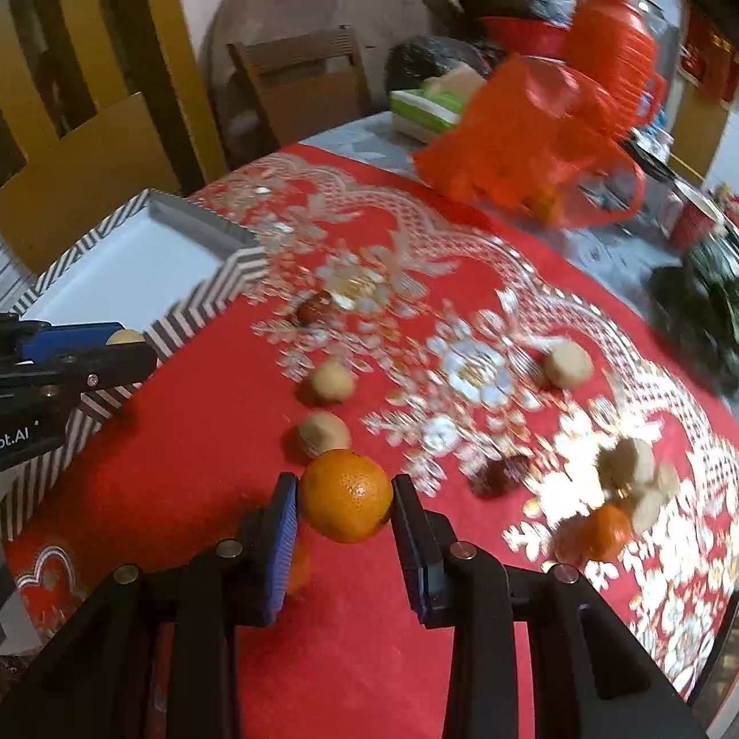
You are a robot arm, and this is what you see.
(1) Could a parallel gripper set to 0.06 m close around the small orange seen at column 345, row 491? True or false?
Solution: true
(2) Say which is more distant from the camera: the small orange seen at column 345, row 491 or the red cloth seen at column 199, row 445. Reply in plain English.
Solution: Comparing the red cloth seen at column 199, row 445 and the small orange seen at column 345, row 491, the more distant object is the red cloth.
